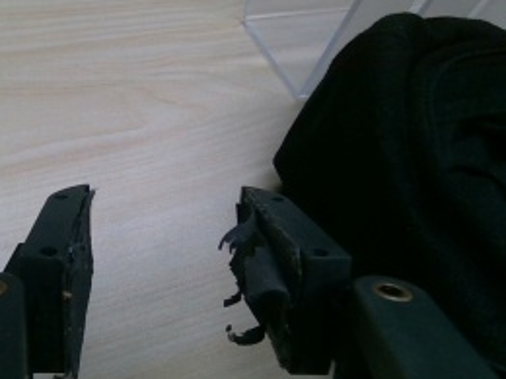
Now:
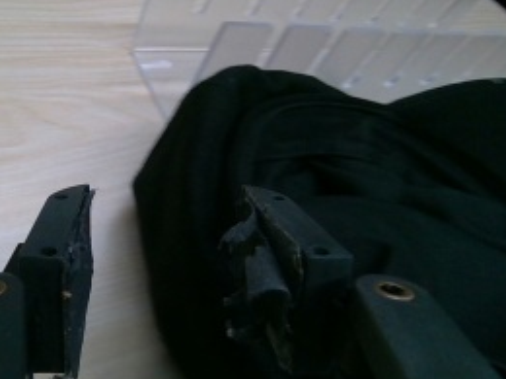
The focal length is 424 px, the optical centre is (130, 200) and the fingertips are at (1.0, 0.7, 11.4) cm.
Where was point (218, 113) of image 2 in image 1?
[396, 65]
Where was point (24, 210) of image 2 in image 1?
[155, 196]
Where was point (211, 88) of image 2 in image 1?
[379, 38]
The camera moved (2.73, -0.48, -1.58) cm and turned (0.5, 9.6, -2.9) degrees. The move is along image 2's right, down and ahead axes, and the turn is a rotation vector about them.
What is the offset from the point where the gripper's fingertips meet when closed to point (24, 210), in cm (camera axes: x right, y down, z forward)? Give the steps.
Same point in image 1: (155, 196)
Lens distortion: small
Without the rotation = (155, 196) rotated by (-0.5, -9.6, 2.9) degrees = (84, 199)
Parallax in x = 84 - 24 = 60 px
Pixels from centre = 84 - 130 = -46 px
Depth = (focal length * move right - pixels from centre * move ahead) / parallax = (424 * 2.73 - (-46) * (-1.58)) / 60 = (1157.52 - 72.68) / 60 = 1084.84 / 60 = 18.1 cm
Right of the camera = (x - centre x) * depth / focal length = (24 - 130) * 18.1 / 424 = -4.5 cm
Down from the camera = (y - centre y) * depth / focal length = (210 - 200) * 18.1 / 424 = 0.4 cm
From the fingertips = (right, down, depth) - fingertips = (-4.5, 0.4, 18.1) - (1.0, 0.7, 11.4) = (-5.5, -0.3, 6.7) cm
Is that point where the fingertips would close? no
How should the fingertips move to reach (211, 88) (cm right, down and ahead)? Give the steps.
Same point in image 1: (379, 38)
Lens distortion: small
Without the rotation = (379, 38) rotated by (-0.5, -9.6, 2.9) degrees = (298, 65)
Parallax in x = 298 - 211 = 87 px
Pixels from centre = 298 - 130 = 168 px
Depth = (focal length * move right - pixels from centre * move ahead) / parallax = (424 * 2.73 - 168 * (-1.58)) / 87 = (1157.52 - (-265.44)) / 87 = 1422.96 / 87 = 16.4 cm
Right of the camera = (x - centre x) * depth / focal length = (211 - 130) * 16.4 / 424 = 3.1 cm
Down from the camera = (y - centre y) * depth / focal length = (88 - 200) * 16.4 / 424 = -4.3 cm
From the fingertips = (right, down, depth) - fingertips = (3.1, -4.3, 16.4) - (1.0, 0.7, 11.4) = (2.1, -5.0, 5.0) cm
Is that point where the fingertips would close? no
